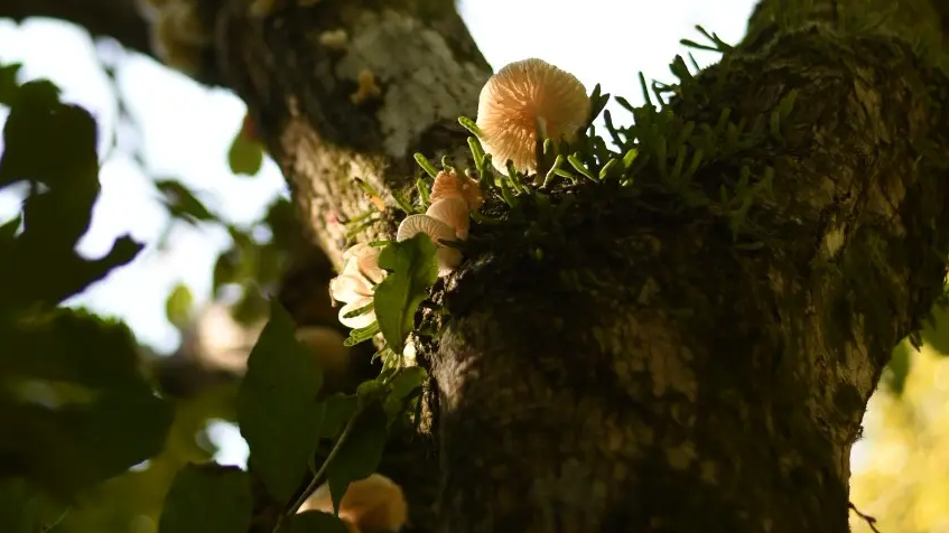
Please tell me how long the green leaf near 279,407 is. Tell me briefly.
Maybe 2.3 inches.
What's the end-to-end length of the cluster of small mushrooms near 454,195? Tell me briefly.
Somewhere around 4.7 inches.
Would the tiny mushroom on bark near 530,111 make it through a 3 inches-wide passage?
yes
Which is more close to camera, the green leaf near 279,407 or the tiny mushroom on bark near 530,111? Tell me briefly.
The green leaf, by the look of it.
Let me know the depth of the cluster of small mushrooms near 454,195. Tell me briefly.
That's 26.5 inches.
